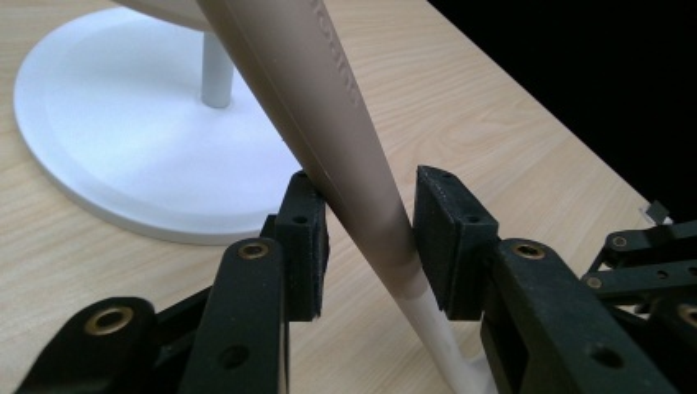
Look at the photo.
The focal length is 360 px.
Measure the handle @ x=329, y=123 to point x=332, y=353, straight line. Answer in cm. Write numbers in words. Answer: fifteen centimetres
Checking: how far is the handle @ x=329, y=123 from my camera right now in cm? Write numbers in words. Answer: eight centimetres
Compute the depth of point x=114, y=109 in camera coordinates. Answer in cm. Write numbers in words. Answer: twenty-one centimetres
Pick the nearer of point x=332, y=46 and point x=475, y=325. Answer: point x=332, y=46
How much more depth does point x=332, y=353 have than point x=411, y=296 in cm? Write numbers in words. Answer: six centimetres
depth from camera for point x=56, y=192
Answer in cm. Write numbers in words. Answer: eighteen centimetres
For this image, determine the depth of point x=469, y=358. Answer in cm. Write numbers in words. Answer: twenty-two centimetres
